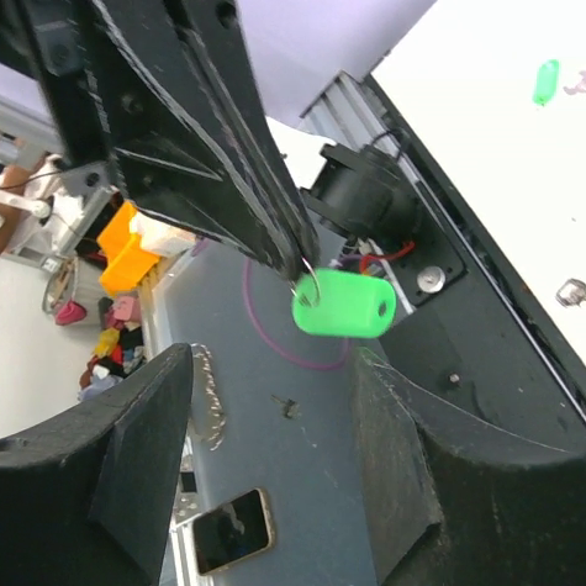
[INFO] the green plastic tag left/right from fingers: right by 2.5 centimeters
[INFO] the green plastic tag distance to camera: 15.7 centimeters
